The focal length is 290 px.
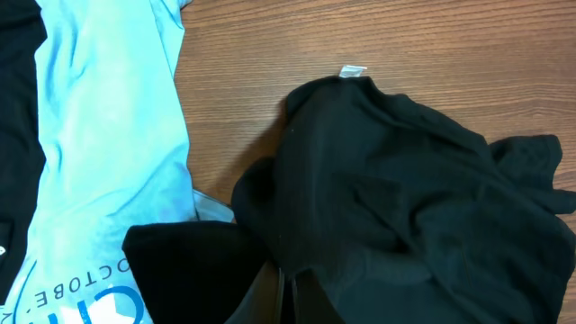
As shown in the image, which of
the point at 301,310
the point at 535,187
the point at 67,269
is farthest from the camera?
the point at 535,187

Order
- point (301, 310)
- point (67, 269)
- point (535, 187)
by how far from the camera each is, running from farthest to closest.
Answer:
point (535, 187), point (67, 269), point (301, 310)

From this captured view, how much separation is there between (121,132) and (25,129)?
9.3cm

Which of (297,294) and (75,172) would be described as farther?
(75,172)

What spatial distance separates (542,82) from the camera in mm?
405

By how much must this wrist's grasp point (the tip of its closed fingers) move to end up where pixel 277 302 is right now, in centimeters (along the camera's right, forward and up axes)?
(-0.2, -2.9, 0.2)

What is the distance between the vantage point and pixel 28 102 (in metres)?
0.304

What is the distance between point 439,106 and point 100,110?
1.357ft

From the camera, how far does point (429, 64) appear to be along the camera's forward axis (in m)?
0.390

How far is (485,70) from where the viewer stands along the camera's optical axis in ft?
1.305

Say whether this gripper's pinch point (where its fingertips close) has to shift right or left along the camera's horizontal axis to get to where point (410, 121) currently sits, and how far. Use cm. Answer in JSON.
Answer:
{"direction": "right", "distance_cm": 15.0}

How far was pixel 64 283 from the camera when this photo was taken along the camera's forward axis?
30.9 cm

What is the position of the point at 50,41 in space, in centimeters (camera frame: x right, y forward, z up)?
(-24.0, 29.2, 12.2)

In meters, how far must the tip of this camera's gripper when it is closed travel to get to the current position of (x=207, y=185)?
0.277

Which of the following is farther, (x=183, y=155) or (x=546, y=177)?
(x=546, y=177)

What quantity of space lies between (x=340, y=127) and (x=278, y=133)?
0.252 feet

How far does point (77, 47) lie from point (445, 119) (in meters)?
0.429

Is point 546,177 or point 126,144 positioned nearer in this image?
point 126,144

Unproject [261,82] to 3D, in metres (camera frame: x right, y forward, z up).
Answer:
(-0.035, 0.367, 0.101)

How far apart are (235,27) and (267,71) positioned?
0.069 metres

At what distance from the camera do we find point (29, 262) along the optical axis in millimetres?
307

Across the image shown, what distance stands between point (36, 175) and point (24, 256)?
0.285 feet

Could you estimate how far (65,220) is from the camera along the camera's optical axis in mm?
311

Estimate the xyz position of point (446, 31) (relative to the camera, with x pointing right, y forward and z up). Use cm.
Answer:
(21.5, 39.5, 18.0)

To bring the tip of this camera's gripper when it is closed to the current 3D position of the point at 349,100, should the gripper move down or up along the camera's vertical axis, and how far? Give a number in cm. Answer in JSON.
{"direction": "up", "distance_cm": 10.9}

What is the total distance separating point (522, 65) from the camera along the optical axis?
40.3cm

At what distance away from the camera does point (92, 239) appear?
316mm
